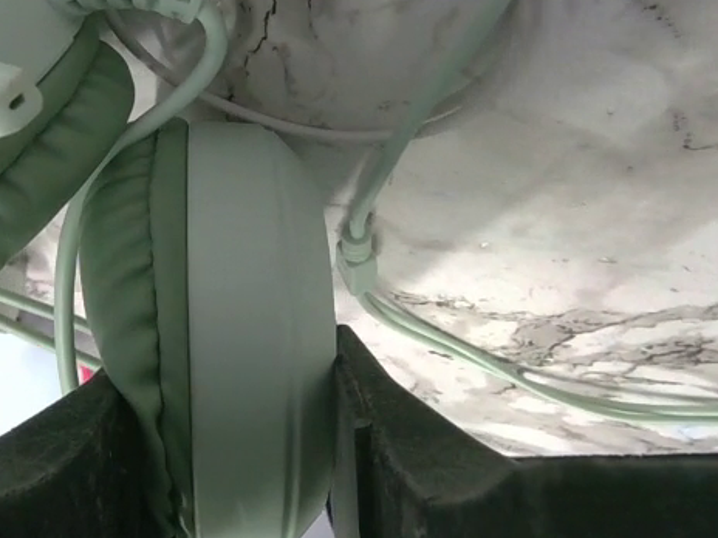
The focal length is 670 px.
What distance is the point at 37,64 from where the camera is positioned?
10.6 cm

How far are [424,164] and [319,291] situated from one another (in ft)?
0.161

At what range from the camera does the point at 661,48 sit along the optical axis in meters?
0.104

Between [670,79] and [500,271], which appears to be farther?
[500,271]

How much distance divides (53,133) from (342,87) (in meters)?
0.058

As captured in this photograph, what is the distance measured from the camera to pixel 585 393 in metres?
0.246

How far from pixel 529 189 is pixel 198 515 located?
9.3 centimetres

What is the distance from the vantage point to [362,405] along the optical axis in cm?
9.6

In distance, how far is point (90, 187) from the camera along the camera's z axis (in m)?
0.122

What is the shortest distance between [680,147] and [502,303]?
8.9cm

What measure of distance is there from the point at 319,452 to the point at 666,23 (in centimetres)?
8.5

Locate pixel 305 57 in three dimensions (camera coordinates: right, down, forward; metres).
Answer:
(-0.011, -0.042, 0.133)

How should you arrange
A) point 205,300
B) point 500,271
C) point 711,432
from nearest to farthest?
point 205,300, point 500,271, point 711,432

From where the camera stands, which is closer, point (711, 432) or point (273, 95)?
point (273, 95)

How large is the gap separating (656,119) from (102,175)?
0.319 feet

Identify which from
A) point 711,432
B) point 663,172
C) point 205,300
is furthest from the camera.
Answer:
point 711,432

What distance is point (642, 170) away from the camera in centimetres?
13.0

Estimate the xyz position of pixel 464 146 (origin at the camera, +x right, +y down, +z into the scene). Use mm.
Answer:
(21, -25, 142)

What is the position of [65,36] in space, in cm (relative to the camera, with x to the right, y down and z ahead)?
(-5.1, -4.1, 11.1)

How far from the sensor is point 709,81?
107mm

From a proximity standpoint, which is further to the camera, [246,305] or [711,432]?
[711,432]

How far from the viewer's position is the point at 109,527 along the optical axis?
77mm

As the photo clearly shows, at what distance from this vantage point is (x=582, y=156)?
13.2 cm
